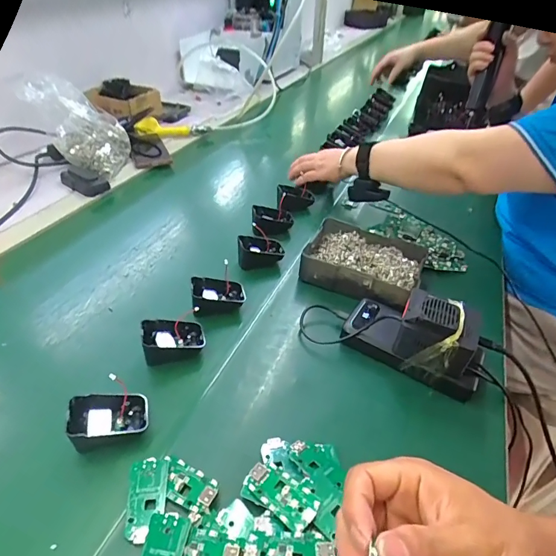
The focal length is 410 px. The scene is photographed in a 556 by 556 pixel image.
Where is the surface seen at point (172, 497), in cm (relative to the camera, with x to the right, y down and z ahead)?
(-8.7, 18.2, 34.0)

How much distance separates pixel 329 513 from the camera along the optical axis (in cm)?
32.1

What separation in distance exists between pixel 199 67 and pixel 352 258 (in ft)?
3.314

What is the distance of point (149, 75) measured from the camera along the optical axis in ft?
4.332

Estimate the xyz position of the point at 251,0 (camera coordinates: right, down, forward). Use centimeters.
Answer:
(-9.9, -104.7, 154.3)

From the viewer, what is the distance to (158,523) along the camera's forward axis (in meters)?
0.316

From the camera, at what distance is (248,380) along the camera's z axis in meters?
0.444

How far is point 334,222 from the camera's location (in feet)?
2.084

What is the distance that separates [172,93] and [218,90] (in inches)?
8.40

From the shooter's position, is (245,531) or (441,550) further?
(245,531)

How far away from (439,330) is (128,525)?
33.0 cm

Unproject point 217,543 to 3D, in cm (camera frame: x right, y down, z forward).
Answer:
(-4.5, 19.8, 30.4)

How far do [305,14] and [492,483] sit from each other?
1.736 metres

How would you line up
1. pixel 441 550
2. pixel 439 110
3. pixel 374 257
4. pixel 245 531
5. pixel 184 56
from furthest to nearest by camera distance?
pixel 184 56
pixel 439 110
pixel 374 257
pixel 245 531
pixel 441 550

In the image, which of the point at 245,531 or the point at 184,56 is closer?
the point at 245,531

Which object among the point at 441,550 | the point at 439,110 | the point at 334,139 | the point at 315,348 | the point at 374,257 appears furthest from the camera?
the point at 439,110

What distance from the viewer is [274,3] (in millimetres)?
1448

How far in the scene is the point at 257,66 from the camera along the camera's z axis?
128.4 cm

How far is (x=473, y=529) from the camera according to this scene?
219 mm

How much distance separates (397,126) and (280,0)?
1.926ft

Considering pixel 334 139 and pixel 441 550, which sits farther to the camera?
pixel 334 139

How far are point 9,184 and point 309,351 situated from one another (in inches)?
29.73

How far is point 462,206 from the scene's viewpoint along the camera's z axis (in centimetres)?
78.4
